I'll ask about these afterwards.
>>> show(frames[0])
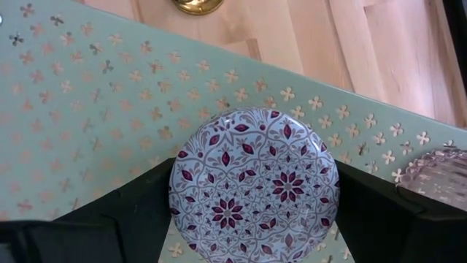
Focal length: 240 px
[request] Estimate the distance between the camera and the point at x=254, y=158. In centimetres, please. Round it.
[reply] Estimated at 8 centimetres.
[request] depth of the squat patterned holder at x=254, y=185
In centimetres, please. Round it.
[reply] Depth: 8 centimetres.
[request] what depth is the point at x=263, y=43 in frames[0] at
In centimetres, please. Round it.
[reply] It's 27 centimetres away.
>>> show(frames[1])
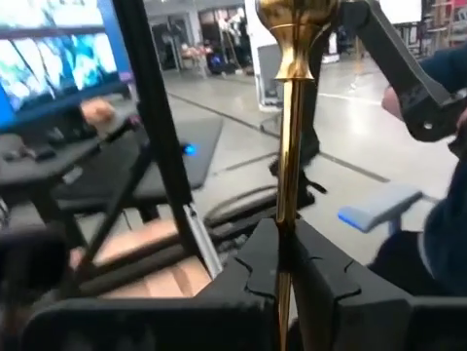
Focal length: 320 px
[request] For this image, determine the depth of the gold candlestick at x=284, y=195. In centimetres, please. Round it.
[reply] The gold candlestick at x=284, y=195 sits about 10 centimetres away.
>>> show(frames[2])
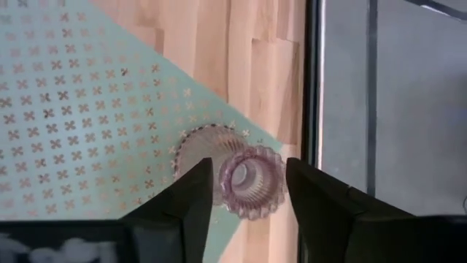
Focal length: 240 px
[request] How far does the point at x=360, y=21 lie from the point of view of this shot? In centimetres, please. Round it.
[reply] Close to 166 centimetres.
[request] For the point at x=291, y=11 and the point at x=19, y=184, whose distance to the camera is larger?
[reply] The point at x=291, y=11 is farther.
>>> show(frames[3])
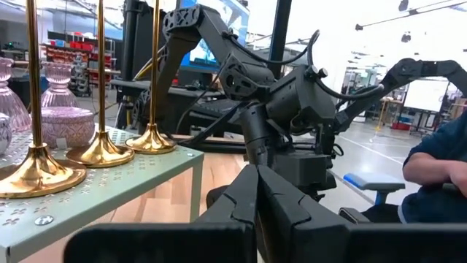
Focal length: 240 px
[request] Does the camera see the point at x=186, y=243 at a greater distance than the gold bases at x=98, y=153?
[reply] nope
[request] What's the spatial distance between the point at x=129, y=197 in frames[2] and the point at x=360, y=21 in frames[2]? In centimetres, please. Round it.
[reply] 195 centimetres or so.
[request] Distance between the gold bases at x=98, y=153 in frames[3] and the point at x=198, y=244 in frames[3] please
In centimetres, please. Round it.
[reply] Somewhere around 25 centimetres.
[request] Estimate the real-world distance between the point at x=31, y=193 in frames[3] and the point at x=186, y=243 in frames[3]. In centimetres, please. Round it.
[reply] 20 centimetres
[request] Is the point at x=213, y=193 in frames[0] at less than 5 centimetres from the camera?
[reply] nope
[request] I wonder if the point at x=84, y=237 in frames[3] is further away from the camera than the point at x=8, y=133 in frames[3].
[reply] nope
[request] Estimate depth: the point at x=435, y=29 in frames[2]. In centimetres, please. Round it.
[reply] Its depth is about 190 centimetres.
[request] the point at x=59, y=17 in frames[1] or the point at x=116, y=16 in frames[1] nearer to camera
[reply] The point at x=116, y=16 in frames[1].
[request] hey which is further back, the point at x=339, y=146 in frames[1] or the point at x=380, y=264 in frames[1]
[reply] Probably the point at x=339, y=146 in frames[1].
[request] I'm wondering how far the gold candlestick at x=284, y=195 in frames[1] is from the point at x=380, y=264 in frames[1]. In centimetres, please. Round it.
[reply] Roughly 69 centimetres in a straight line.
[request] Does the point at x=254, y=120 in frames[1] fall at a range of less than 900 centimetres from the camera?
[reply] yep
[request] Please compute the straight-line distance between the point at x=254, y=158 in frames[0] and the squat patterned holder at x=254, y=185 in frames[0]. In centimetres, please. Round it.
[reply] 1 centimetre or so.
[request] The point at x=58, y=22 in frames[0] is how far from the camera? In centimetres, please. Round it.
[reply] Roughly 12 centimetres.
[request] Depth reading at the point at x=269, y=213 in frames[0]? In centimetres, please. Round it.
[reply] Depth: 8 centimetres.
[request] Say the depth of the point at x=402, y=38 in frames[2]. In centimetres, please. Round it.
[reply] Roughly 179 centimetres from the viewpoint.
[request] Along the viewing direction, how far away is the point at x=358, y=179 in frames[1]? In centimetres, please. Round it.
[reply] Depth: 235 centimetres.
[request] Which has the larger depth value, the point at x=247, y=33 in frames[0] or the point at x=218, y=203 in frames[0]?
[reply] Farther: the point at x=247, y=33 in frames[0]
